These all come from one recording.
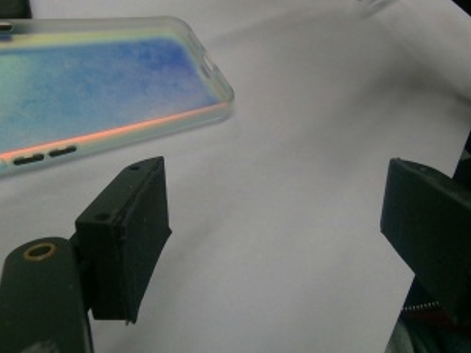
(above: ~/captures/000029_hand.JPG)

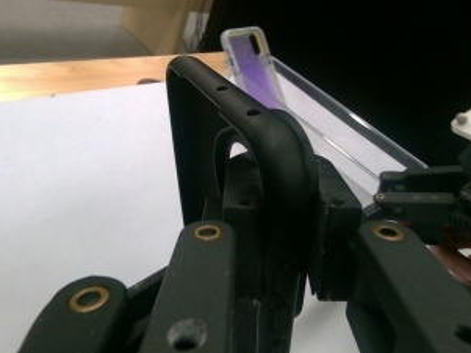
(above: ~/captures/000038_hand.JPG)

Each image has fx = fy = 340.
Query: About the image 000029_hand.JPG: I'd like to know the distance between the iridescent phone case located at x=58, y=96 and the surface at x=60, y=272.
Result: about 13cm
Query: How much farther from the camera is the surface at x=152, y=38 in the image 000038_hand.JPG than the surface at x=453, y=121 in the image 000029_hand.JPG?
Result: 173cm
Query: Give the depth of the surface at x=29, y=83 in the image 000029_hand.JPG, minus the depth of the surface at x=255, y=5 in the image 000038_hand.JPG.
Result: -109cm
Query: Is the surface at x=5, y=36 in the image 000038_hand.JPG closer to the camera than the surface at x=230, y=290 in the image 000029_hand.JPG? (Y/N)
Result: N
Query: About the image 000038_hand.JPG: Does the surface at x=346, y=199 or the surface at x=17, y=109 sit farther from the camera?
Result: the surface at x=17, y=109
